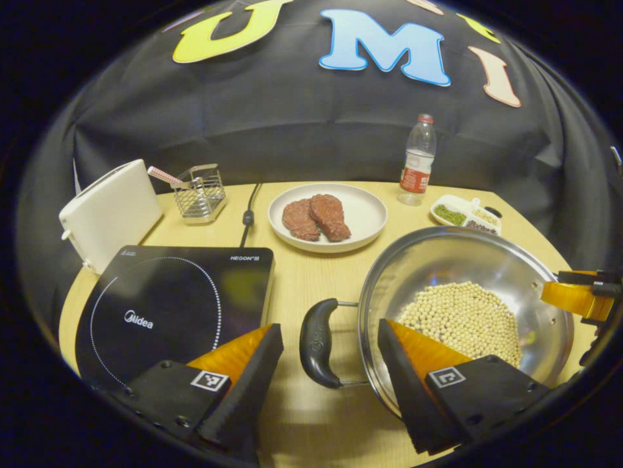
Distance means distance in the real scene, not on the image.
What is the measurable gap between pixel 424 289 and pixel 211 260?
0.275 metres

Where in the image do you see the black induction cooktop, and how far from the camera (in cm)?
[169, 305], 17.5 cm

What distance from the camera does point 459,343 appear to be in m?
0.165

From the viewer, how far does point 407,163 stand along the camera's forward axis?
38.6 centimetres

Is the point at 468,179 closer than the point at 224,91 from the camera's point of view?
No

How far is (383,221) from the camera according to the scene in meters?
0.337

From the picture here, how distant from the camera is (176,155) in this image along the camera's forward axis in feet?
1.518

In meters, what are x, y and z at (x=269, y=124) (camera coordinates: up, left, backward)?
(0.308, 0.108, -0.442)

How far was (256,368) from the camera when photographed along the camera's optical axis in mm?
87

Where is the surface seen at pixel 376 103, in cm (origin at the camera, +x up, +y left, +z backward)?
(37.1, -15.4, -40.2)

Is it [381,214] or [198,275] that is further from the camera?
[381,214]

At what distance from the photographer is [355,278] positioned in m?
0.280

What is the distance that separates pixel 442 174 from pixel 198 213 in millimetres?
650

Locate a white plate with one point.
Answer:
[363,214]

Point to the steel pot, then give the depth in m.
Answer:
(461,260), 0.230 m

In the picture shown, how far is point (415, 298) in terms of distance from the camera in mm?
226

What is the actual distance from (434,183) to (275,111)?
0.495 metres

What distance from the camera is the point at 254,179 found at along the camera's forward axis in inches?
21.13

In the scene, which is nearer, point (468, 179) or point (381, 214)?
point (381, 214)

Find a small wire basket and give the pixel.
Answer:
[200,192]

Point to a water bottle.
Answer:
(418, 158)

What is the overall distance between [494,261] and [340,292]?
9.27 inches
